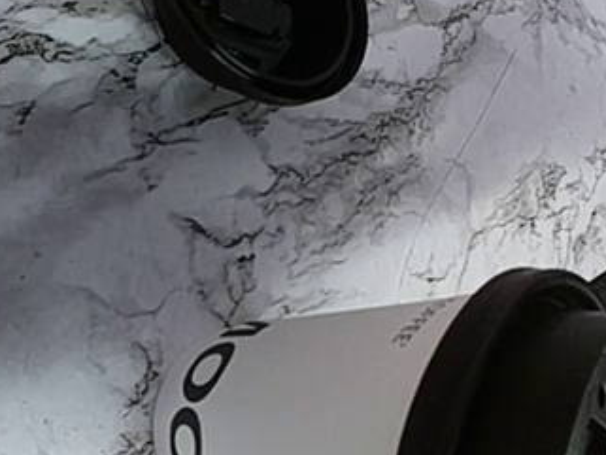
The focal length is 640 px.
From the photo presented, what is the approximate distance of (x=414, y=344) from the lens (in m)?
0.11

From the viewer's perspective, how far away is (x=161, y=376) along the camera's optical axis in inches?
7.17

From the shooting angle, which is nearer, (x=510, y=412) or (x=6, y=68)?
(x=510, y=412)

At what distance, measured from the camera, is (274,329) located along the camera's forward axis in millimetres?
163

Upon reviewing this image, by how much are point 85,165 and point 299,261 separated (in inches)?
3.33

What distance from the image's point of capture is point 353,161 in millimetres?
248

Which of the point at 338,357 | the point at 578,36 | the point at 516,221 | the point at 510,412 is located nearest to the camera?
the point at 510,412

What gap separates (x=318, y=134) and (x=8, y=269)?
0.409ft

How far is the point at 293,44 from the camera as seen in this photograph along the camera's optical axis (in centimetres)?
22.3

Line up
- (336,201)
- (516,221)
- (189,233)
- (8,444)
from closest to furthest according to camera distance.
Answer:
(8,444)
(189,233)
(336,201)
(516,221)

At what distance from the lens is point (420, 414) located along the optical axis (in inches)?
3.87

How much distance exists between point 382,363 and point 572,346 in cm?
3.5

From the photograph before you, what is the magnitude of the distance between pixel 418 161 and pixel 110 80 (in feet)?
0.48

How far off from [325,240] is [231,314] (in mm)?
50

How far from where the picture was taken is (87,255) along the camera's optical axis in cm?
17.0

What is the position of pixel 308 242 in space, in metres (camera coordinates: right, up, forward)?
(0.002, -0.005, 0.227)

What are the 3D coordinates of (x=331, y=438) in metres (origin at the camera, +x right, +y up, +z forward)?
(0.005, -0.039, 0.113)

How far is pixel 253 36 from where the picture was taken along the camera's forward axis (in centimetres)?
21.2

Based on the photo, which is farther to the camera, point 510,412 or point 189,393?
point 189,393

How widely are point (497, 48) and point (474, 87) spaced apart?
4.2 cm

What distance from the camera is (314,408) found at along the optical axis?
121mm

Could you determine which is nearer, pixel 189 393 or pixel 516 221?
pixel 189 393

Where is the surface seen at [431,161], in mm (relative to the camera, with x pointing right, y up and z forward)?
(58, 30, 284)
